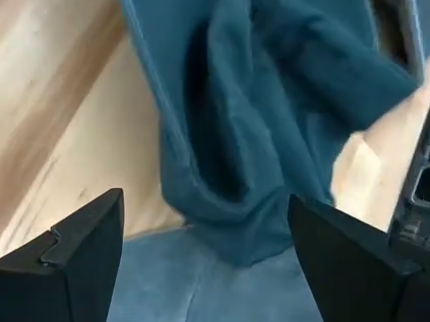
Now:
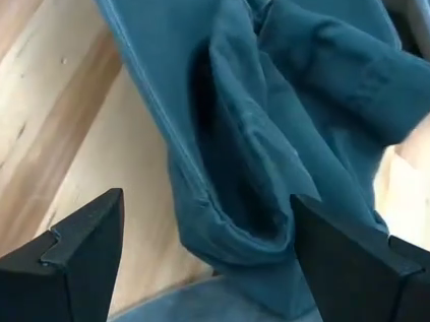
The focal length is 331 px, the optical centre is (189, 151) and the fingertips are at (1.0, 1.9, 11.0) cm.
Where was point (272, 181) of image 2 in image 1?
[243, 160]
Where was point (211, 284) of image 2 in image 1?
[181, 233]
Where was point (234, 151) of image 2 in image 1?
[216, 127]
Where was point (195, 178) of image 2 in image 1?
[182, 148]
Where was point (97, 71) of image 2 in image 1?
[101, 38]
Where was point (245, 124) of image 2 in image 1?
[229, 109]
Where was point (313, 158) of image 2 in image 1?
[283, 139]
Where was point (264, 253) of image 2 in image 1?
[228, 214]
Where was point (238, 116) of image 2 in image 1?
[224, 101]
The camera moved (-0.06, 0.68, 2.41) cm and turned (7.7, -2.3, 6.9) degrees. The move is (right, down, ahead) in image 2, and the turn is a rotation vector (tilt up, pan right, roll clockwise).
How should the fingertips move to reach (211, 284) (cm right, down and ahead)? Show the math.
In image 1: (181, 233)
Lens distortion: small
Without the rotation = (181, 233) rotated by (-7.7, 2.3, -6.9) degrees = (207, 282)
Shift in x = 207 − 211 = -4 px, too small to triangulate
Depth by eye ≈ 16.2 cm
Right of the camera = (x − centre x) × depth ÷ focal length = (211 − 189) × 16.2 ÷ 331 = 1.1 cm
Down from the camera = (y − centre y) × depth ÷ focal length = (284 − 151) × 16.2 ÷ 331 = 6.5 cm
Offset = (right, down, depth) − fingertips = (1.1, 6.5, 16.2) − (1.0, 1.9, 11.0) = (0.1, 4.6, 5.2) cm
Between the fingers? no
